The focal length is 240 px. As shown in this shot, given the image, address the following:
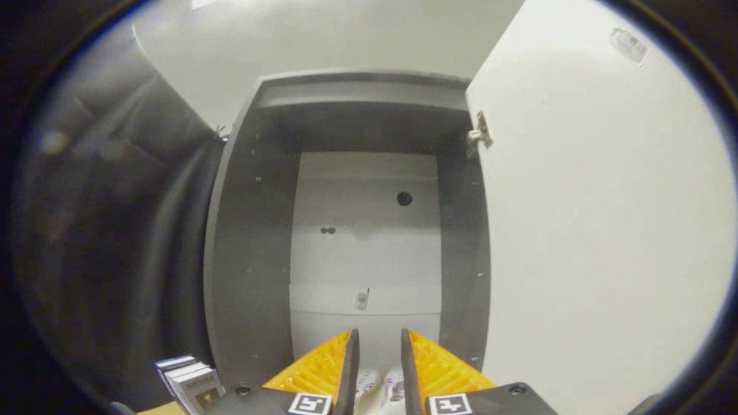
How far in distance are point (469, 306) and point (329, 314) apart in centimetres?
29.9

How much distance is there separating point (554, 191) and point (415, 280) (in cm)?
39.2

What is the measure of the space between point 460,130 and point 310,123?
10.51 inches

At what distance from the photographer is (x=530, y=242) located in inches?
8.06

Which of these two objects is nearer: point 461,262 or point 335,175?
point 461,262

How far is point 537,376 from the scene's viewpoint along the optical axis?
0.448ft

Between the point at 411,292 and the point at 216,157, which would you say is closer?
the point at 411,292

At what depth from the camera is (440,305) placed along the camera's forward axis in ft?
1.580

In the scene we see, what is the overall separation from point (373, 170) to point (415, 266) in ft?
0.913

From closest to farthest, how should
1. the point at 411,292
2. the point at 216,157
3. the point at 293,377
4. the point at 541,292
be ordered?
the point at 293,377, the point at 541,292, the point at 411,292, the point at 216,157

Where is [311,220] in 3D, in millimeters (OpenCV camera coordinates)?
(-132, 32, 547)

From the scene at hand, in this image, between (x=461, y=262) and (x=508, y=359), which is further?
(x=461, y=262)

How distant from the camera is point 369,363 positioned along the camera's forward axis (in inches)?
17.14

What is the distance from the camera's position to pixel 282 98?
332 mm

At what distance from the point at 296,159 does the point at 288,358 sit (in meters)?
0.516

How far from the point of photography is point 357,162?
597mm

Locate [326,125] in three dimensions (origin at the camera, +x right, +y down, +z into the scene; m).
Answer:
(-0.079, -0.174, 0.426)

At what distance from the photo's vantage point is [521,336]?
18.6 cm

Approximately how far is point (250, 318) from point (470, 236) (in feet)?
1.195

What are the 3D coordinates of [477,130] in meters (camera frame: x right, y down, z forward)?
(0.151, -0.131, 0.311)

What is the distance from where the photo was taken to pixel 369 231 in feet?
1.773

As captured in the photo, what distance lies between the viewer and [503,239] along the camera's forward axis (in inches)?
10.04

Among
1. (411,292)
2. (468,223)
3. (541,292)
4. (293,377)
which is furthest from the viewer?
(411,292)
